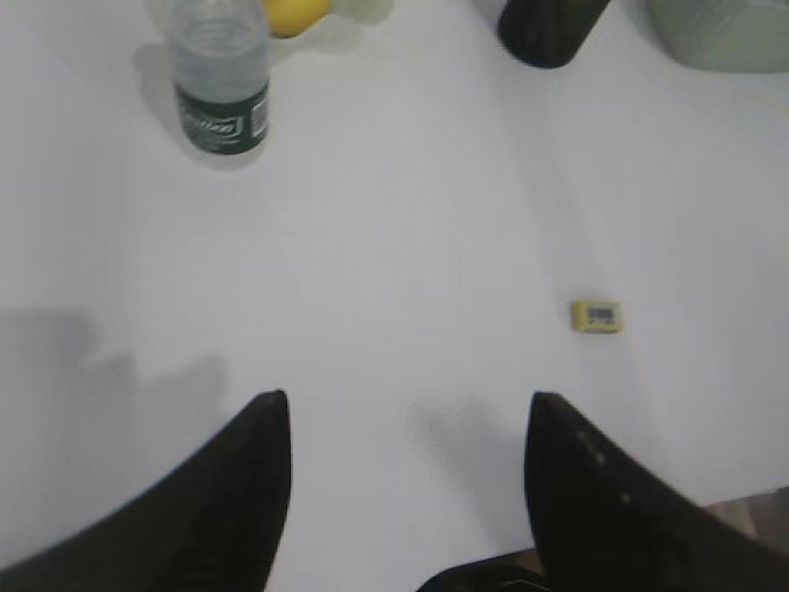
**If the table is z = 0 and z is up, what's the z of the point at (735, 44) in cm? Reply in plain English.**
Relative to the table, the height of the point at (735, 44) is 4.2cm.

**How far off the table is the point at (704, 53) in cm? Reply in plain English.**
The point at (704, 53) is 2.5cm above the table.

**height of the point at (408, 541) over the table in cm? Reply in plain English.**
Relative to the table, the height of the point at (408, 541) is 0.0cm.

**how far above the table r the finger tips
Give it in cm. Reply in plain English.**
The tool tip's height over the table is 25.9cm.

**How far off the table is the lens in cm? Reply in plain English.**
The camera is 37.9cm above the table.

